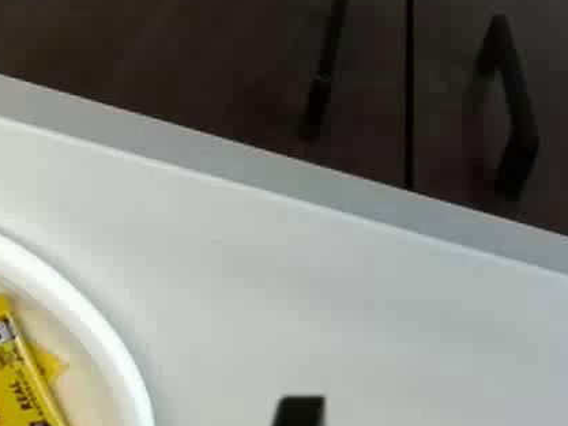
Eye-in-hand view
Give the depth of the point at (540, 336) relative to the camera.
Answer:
About 0.427 meters.
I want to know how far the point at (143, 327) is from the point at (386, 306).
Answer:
About 0.107 meters.
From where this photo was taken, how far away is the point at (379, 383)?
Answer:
About 0.447 meters.
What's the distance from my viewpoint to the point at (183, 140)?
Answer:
About 0.429 meters.
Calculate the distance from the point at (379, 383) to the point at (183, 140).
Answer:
About 0.137 meters.
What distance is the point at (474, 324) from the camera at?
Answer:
About 0.428 meters.
